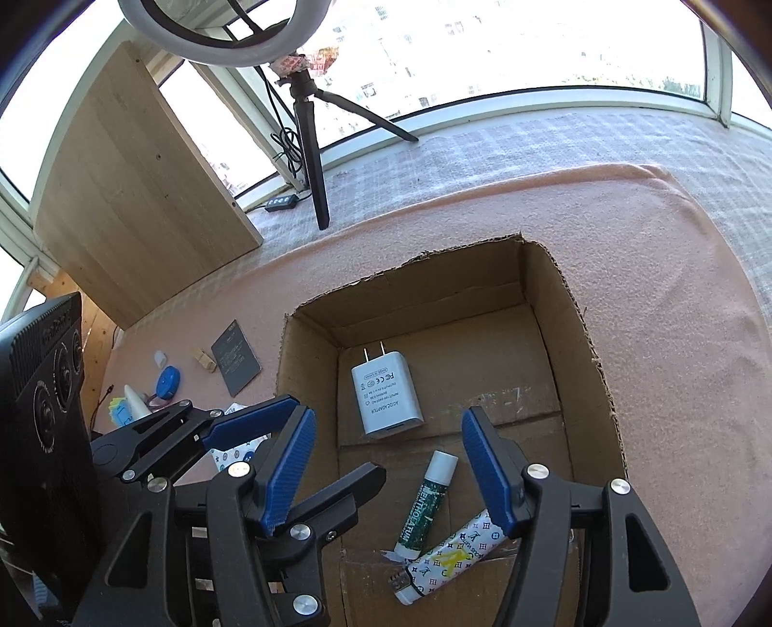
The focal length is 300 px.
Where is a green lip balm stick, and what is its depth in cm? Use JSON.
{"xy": [425, 507], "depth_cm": 15.1}
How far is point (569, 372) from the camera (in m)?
0.140
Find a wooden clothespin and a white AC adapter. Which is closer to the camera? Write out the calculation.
Wooden clothespin: at (205, 360), depth ≈ 30.6 cm
White AC adapter: at (386, 396), depth ≈ 17.9 cm
Depths: 17.9 < 30.6
Closer to the camera: white AC adapter
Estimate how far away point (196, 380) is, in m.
0.316
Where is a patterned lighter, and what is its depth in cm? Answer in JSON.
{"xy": [449, 560], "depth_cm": 12.9}
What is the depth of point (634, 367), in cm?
14.9
